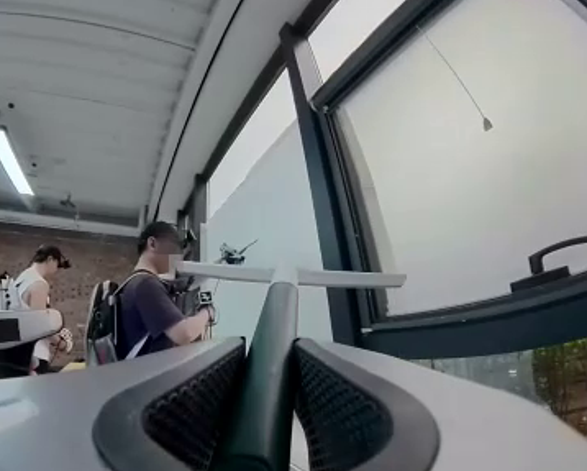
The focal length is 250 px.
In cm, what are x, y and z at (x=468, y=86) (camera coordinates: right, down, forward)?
(44.8, -37.1, 50.1)

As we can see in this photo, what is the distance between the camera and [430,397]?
0.055 m

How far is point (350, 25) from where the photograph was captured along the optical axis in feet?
2.844

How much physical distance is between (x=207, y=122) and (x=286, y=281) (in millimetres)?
1977

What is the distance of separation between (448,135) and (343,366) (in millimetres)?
677

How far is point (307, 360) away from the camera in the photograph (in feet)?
0.300

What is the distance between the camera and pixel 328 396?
7.7 cm

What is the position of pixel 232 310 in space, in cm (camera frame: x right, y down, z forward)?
(-38.3, 47.9, 151.0)

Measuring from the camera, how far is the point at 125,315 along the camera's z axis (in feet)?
2.673

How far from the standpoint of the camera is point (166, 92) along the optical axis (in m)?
1.667

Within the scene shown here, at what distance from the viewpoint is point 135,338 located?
0.795 m

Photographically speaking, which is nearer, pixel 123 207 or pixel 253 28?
pixel 253 28

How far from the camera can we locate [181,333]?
2.667ft

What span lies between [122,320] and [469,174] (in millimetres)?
1206

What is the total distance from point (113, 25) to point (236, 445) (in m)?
2.031

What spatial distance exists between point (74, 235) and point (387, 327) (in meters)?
4.038

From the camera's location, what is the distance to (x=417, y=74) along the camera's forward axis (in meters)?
0.621

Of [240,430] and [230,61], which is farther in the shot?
[230,61]

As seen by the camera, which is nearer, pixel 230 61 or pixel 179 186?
pixel 230 61

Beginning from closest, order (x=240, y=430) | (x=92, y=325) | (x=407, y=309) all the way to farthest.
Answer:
(x=240, y=430)
(x=407, y=309)
(x=92, y=325)

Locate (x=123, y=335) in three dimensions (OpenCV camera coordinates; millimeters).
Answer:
(-641, 390, 800)

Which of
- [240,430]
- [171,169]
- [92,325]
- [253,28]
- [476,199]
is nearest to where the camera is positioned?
[240,430]

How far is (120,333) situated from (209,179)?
6.025ft
